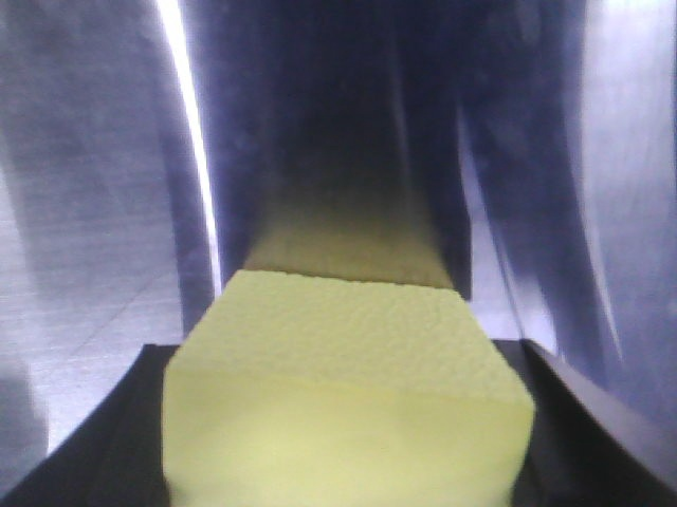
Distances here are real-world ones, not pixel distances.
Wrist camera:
The estimated distance from the spot at (198, 116) to the spot at (93, 442) is 8 cm.
Taking depth into account, the spot at (61, 231) and the spot at (647, 440) are 13 cm apart.
The camera is separated from the spot at (93, 442) by 8 cm.
The depth of the spot at (61, 231) is 14 cm.
